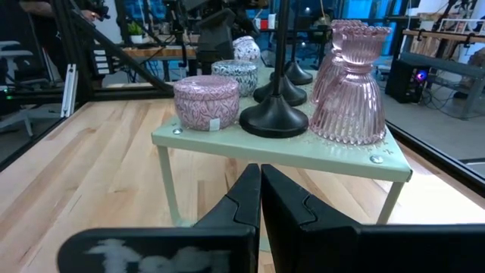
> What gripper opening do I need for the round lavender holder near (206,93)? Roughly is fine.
6cm
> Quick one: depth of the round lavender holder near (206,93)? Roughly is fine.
21cm
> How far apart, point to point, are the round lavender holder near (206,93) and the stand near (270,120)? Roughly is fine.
6cm
